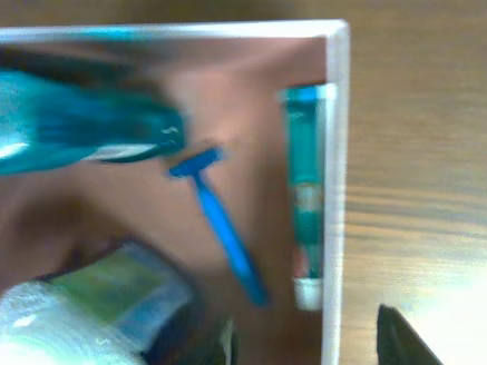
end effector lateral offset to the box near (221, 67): 1.9 inches to the left.
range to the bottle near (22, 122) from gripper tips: 4.6 inches.
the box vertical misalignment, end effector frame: 2.0 inches up.
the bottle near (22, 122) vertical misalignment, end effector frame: 1.7 inches up.
